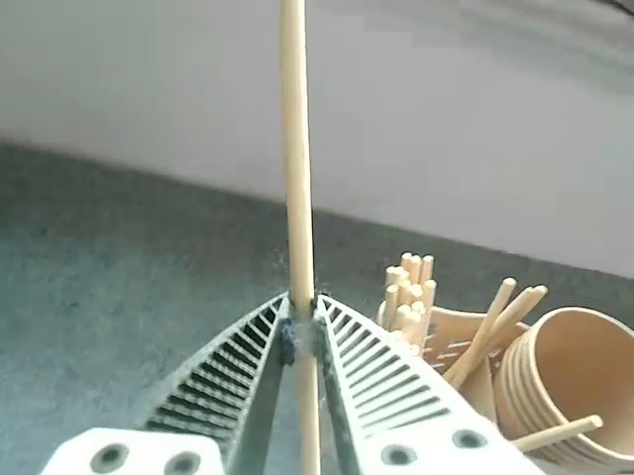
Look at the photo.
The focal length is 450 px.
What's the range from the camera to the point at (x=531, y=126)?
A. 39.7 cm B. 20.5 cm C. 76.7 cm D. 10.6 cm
A
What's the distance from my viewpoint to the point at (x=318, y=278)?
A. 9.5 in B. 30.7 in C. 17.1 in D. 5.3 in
C
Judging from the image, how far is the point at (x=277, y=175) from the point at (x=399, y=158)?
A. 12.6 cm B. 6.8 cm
A
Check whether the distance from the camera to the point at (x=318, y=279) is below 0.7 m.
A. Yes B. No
A
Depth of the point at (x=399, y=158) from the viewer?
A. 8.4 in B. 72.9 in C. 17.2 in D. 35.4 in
C
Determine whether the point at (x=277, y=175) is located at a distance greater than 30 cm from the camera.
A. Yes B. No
A
